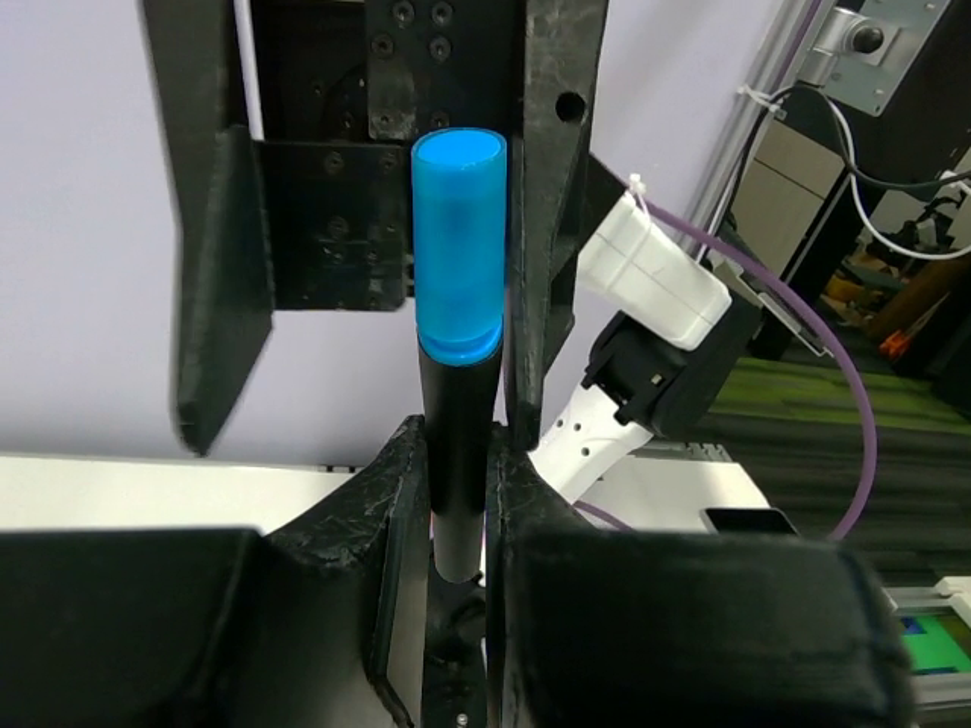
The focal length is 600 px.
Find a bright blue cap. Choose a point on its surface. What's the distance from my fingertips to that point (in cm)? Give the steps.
Where the fingertips would meet: at (461, 436), depth: about 14.9 cm
Bright blue cap: at (457, 163), depth: about 9.1 cm
Forward = object depth - fingertip depth = 9.1 - 14.9 = -5.8 cm
Right of the fingertips: about 0.2 cm
Down from the fingertips: about -4.8 cm
Total distance = sqrt(forward^2 + right^2 + down^2) = sqrt((-5.8)^2 + 0.2^2 + (-4.8)^2) = 7.5 cm
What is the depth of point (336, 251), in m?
0.176
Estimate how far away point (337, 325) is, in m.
0.701
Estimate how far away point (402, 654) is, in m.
0.089
